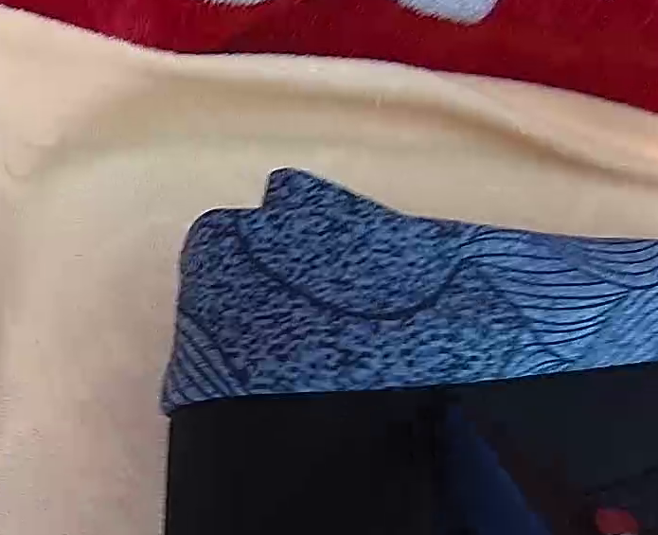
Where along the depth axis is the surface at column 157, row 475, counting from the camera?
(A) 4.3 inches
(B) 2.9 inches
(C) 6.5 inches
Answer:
(C)
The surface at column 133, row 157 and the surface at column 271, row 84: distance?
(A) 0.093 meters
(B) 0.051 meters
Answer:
(B)
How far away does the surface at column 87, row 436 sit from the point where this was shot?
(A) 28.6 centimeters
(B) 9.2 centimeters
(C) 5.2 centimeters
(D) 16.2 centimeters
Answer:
(D)
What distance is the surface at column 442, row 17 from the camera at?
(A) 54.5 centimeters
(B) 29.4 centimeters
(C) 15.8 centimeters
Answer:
(C)
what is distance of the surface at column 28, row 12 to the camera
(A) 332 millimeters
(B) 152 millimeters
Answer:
(B)
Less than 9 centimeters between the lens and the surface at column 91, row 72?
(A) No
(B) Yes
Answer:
(A)
